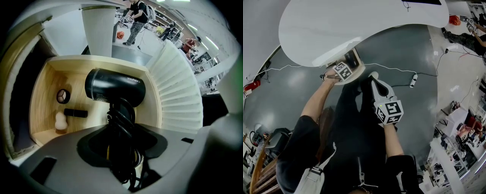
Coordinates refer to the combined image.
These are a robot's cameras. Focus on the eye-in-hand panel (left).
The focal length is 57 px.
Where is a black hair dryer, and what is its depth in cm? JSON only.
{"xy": [114, 87], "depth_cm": 10.7}
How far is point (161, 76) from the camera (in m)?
0.10
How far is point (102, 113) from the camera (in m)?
0.17
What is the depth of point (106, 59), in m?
0.11
